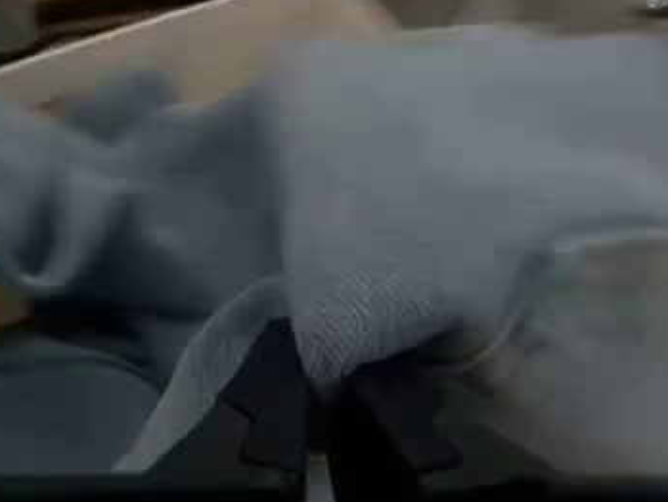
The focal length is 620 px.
pixel column 397, row 334 distance from lens: 8.7 cm
depth at pixel column 58, row 54: 30.4 cm
dist pixel column 289, row 324 to pixel column 58, row 54: 27.1 cm
distance from camera to pixel column 289, row 324: 9.9 cm
line length pixel column 356, row 349 to pixel column 343, row 8: 28.5 cm
farther item, pixel column 356, row 349 vs pixel column 621, row 10: pixel column 621, row 10
distance from pixel column 621, row 10 to pixel column 397, row 334: 225.2 cm
